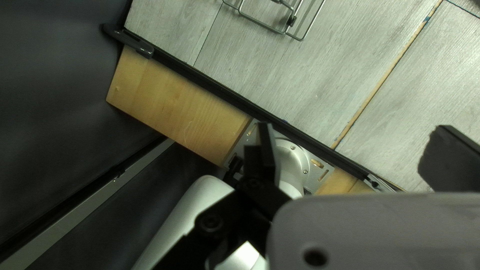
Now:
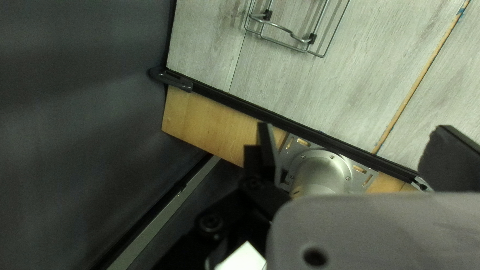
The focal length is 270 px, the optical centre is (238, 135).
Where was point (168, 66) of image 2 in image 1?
[126, 26]
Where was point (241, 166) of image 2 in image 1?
[195, 151]
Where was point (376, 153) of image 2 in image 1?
[334, 148]
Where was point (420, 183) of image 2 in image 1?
[372, 180]
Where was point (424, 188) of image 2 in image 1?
[376, 185]
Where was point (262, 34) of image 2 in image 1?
[240, 9]
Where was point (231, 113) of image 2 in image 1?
[193, 90]
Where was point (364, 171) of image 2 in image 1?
[321, 166]
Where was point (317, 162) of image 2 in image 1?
[278, 152]
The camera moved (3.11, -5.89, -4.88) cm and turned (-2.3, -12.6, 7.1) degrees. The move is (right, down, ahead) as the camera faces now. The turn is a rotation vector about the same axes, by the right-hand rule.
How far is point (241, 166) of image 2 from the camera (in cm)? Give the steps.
In image 1: (195, 151)
Lens distortion: small
With the camera's turn undone = (195, 151) rotated by (2.3, 12.6, -7.1) degrees = (256, 141)
Shift in y = 141 - 166 = -25 px
Pixels from centre = 141 - 135 = 6 px
Depth = (focal length * move down - pixels from centre * move ahead) / shift = (270 * (-5.89) - 6 * (-4.88)) / (-25) = (-1590.3 - (-29.28)) / (-25) = -1561.02 / (-25) = 62.4 cm
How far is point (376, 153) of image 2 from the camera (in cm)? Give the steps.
In image 1: (334, 148)
Lens distortion: small
With the camera's turn undone = (334, 148) rotated by (2.3, 12.6, -7.1) degrees = (408, 121)
Shift in x = 408 - 376 = 32 px
Pixels from centre = 408 - 238 = 170 px
Depth = (focal length * move right - pixels from centre * move ahead) / shift = (270 * 3.11 - 170 * (-4.88)) / 32 = (839.7 - (-829.6)) / 32 = 1669.3 / 32 = 52.2 cm
